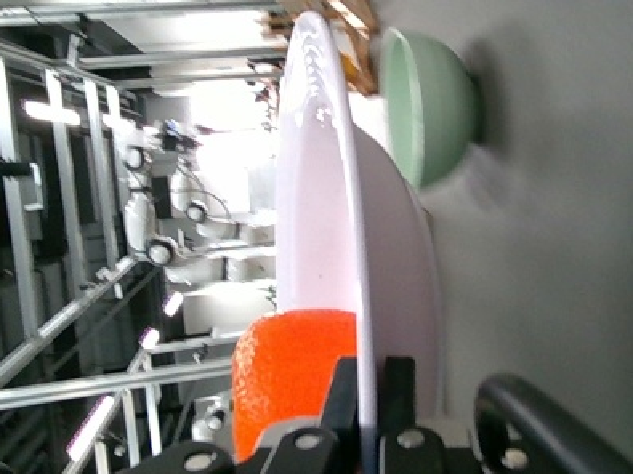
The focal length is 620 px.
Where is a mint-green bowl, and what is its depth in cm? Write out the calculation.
Position in the image: (430, 92)
Edge pixels: (419, 34), (443, 176)
Apparent size = √((443 − 419)² + (176 − 34)²) = 144 px
Actual size ≈ 11.2 cm
Distance = focal length × actual size ÷ apparent size = 620 × 11.2 ÷ 144 = 48.2 cm
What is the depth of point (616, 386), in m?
0.320
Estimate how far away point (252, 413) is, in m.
0.190
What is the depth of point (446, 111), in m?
0.450
